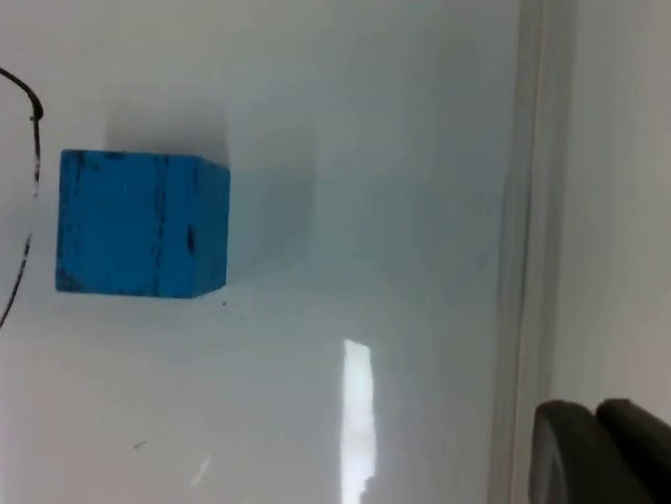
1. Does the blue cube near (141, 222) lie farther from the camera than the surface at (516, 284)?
No
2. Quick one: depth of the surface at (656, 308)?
Around 26.9 centimeters
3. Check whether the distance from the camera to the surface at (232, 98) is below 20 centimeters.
No
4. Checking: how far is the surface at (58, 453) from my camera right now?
Around 28.5 centimeters
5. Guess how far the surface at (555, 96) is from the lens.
Around 27.3 centimeters
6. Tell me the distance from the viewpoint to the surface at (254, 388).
Around 27.9 centimeters
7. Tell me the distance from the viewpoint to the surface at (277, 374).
Around 27.8 centimeters
